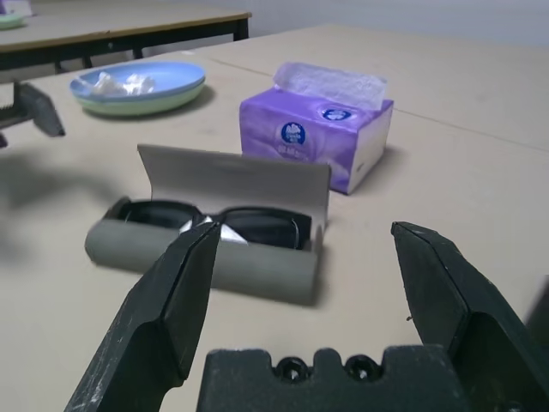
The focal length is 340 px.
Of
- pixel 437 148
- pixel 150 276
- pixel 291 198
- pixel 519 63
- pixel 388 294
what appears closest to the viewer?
pixel 150 276

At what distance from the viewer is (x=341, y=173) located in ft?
0.95

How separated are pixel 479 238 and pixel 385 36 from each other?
3.054ft

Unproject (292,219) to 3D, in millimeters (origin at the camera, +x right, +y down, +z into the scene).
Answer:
(16, 9, 228)

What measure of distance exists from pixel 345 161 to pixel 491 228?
0.12m

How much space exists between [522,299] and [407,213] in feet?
0.32

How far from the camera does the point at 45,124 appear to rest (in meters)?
0.24

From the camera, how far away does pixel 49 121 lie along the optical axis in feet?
0.76

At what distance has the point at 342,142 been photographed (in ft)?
0.90

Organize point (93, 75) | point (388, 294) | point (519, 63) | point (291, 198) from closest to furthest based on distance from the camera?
point (388, 294), point (291, 198), point (93, 75), point (519, 63)

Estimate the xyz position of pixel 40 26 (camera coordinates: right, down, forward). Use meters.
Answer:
(-0.775, -0.608, 1.135)

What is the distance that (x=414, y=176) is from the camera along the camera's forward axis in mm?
329

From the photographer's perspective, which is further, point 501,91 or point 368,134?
point 501,91

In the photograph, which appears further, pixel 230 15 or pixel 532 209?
pixel 230 15

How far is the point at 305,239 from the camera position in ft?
0.73

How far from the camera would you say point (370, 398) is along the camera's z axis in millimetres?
55

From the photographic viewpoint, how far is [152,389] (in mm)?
78

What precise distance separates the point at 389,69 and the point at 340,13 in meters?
0.73

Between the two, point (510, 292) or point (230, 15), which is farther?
point (230, 15)

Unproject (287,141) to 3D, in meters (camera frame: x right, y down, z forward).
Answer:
(0.016, -0.058, 0.307)

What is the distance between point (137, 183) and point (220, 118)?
179 mm

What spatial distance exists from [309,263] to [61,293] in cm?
15.5

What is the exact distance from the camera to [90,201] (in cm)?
29.4
